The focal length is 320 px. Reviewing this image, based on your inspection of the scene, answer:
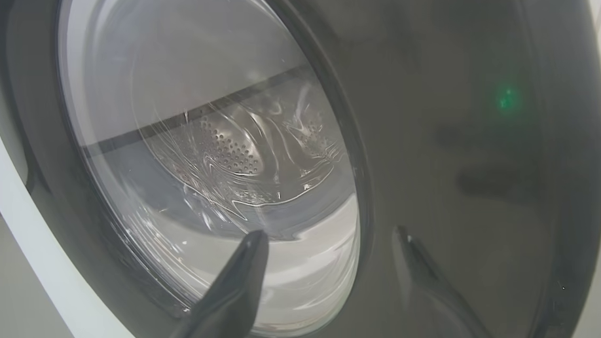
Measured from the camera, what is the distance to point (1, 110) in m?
0.305

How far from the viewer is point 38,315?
0.728 meters

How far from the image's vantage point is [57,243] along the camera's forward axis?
398mm

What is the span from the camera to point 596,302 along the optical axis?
0.585 m

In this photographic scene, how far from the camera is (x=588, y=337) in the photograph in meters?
0.521

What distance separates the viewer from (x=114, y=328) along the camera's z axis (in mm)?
457

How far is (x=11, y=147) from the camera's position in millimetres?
326
